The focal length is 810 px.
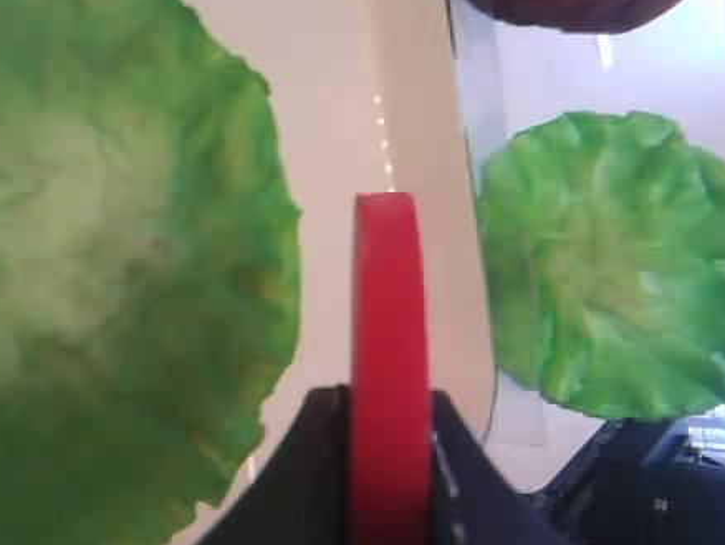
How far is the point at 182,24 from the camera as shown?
16.4 centimetres

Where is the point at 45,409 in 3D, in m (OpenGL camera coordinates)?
(-0.055, -0.024, -0.145)

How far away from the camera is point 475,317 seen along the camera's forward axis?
0.26 meters

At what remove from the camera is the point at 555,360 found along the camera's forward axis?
31.0cm

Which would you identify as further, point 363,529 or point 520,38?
point 520,38

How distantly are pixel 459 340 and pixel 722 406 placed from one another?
9.8cm

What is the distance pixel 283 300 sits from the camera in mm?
189

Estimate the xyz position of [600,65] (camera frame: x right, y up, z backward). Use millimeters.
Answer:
(119, 103, -401)

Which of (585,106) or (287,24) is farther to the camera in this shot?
(585,106)

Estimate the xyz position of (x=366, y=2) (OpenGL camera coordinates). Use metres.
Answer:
(0.001, 0.082, -0.243)

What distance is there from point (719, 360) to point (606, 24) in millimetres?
120

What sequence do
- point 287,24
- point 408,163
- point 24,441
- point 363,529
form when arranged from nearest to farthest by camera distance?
point 363,529 → point 24,441 → point 287,24 → point 408,163

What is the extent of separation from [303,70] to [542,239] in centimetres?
11.9

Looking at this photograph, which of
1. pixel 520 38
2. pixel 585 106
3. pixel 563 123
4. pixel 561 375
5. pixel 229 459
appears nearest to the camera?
pixel 229 459

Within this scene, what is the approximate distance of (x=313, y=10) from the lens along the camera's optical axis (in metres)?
0.23

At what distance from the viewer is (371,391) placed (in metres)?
0.09

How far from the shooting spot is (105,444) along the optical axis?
0.15 meters

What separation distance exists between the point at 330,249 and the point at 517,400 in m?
0.10

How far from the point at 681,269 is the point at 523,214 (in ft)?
0.19

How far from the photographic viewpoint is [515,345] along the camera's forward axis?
0.978 feet

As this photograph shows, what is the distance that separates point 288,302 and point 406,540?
4.19 inches

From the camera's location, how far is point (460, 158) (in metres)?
0.25

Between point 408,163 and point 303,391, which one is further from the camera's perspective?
point 408,163
